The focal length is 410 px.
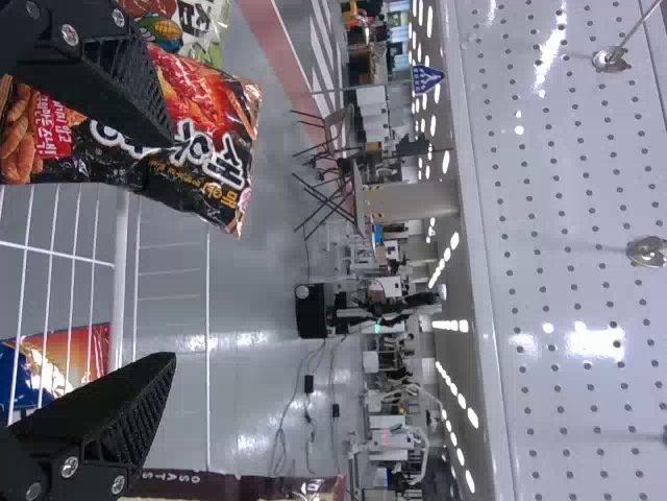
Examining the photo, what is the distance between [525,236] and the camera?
0.347m

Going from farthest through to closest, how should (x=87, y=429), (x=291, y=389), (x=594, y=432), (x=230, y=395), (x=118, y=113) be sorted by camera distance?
(x=291, y=389) → (x=230, y=395) → (x=594, y=432) → (x=118, y=113) → (x=87, y=429)

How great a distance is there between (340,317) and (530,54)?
12.615 feet

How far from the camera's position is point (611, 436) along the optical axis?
313mm

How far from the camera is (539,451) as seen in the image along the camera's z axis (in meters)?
0.319

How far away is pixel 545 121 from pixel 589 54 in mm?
73

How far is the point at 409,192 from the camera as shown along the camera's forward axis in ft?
18.536

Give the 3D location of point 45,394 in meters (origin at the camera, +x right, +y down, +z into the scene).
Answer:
(-0.251, 0.125, 0.349)

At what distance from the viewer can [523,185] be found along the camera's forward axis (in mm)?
354

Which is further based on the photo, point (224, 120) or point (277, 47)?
point (277, 47)

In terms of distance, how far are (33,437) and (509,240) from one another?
1.105ft

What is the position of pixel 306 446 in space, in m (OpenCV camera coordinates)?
(-0.300, 1.909, 3.935)

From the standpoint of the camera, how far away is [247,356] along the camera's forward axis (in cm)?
289.0

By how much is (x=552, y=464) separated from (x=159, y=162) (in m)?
0.396

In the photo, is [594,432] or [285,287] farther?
[285,287]

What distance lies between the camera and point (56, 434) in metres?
0.102

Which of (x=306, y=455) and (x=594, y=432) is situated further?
(x=306, y=455)

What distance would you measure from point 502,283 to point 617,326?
3.63 inches

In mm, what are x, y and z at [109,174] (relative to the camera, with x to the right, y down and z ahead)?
(-175, -56, 312)

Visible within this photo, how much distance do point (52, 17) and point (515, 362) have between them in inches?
13.78

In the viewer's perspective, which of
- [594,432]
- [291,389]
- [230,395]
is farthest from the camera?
[291,389]

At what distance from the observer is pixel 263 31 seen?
12.443 ft

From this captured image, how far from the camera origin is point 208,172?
0.354 meters
